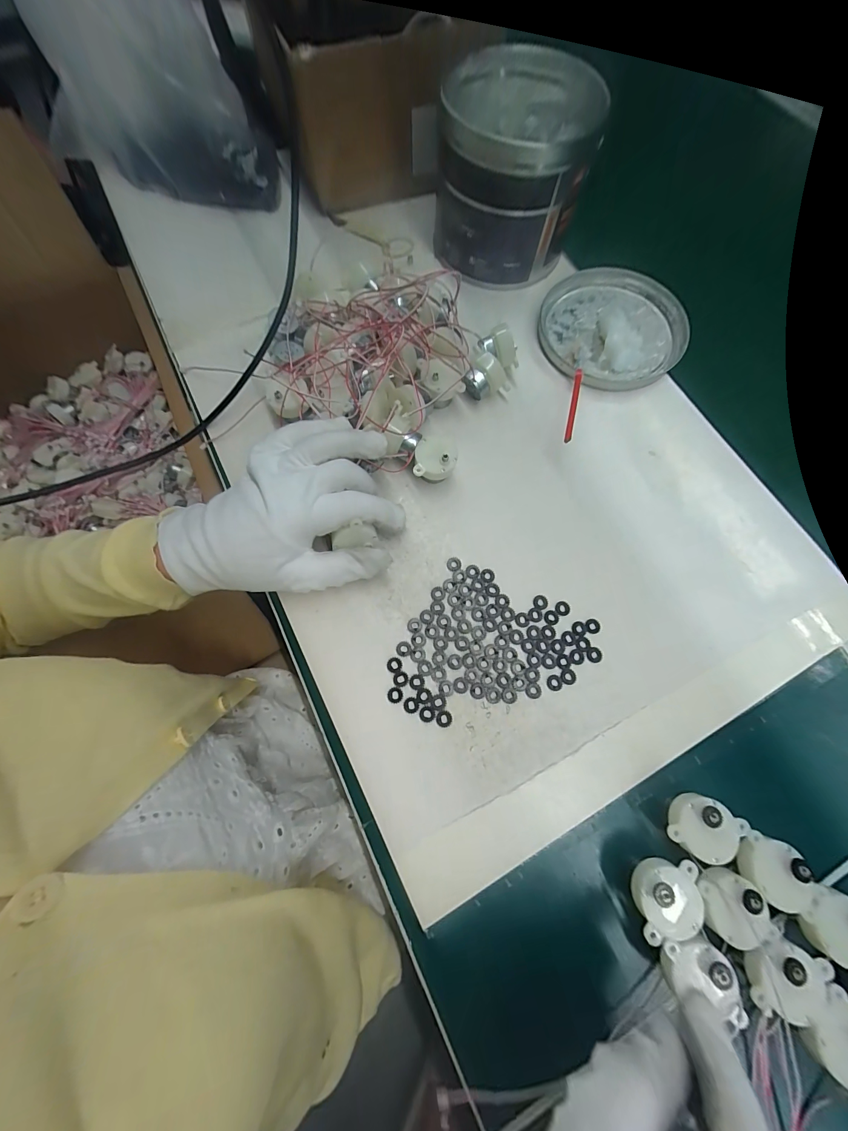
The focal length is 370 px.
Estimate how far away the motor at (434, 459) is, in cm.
28.3
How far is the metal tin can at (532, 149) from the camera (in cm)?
33.6
